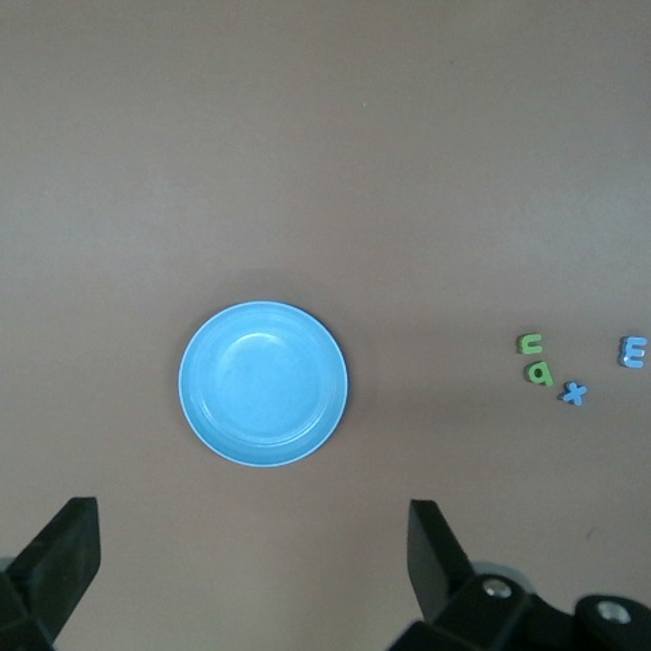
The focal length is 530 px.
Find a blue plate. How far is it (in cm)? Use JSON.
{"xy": [262, 372], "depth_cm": 63.9}
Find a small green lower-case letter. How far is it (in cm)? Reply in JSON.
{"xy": [536, 372], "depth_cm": 63.8}
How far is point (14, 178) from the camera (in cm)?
62.5
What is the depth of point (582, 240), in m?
0.623
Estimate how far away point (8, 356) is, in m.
0.648
